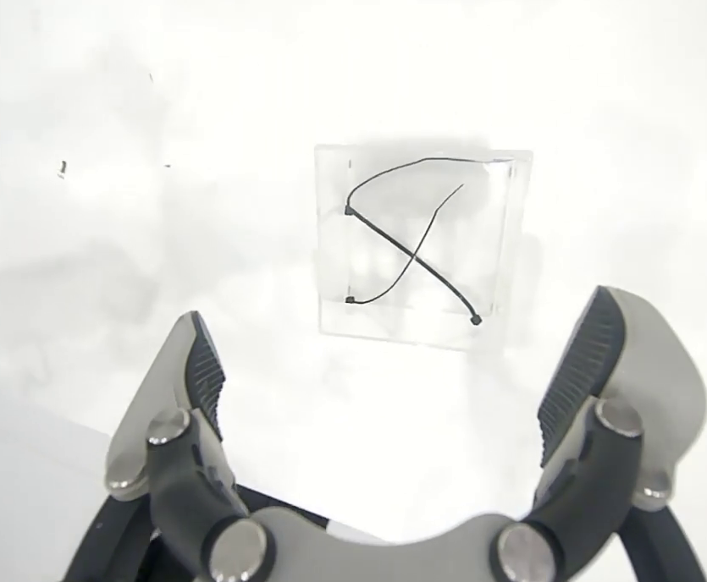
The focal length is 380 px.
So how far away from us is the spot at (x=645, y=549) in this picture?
About 6.6cm.
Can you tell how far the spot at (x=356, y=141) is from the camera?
About 20.1cm.
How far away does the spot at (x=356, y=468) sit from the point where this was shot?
About 27.3cm.
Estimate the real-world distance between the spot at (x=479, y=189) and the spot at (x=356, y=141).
About 7.0cm.
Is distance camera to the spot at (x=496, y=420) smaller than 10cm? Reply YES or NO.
NO.
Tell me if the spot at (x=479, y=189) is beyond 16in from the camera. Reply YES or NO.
NO.
